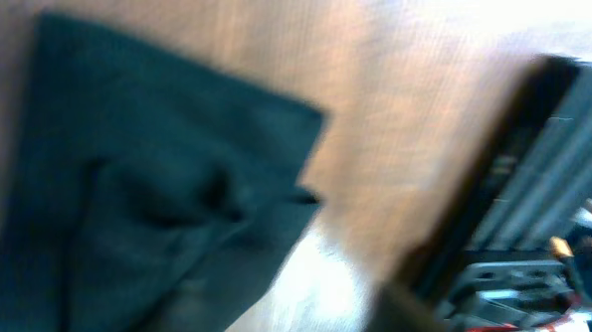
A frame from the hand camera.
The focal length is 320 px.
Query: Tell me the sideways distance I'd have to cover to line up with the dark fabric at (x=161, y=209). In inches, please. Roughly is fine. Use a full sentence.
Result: For the fingers to line up with the dark fabric at (x=161, y=209), the hand should shift 2 inches to the left.
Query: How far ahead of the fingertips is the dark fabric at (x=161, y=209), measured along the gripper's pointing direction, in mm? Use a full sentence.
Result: Projected onto the approach axis, the distance from the fingertips to the dark fabric at (x=161, y=209) comes to 57 millimeters.
